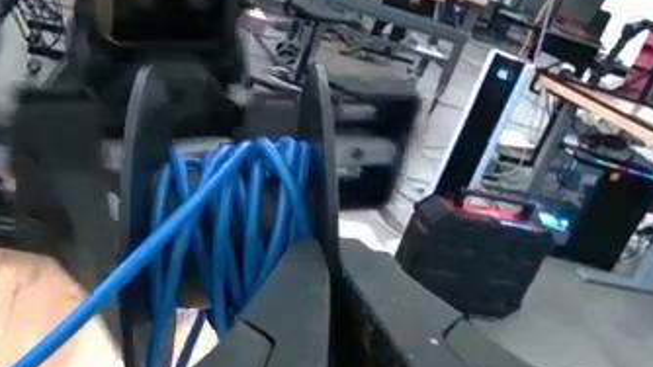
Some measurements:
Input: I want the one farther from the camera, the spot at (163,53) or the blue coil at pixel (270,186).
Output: the spot at (163,53)
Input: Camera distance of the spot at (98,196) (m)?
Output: 0.184 m
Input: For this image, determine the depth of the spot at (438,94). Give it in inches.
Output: 199.8 in
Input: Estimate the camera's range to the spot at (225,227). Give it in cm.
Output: 11.2 cm
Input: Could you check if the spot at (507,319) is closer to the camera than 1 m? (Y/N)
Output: N
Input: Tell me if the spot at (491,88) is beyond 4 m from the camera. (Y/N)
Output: N
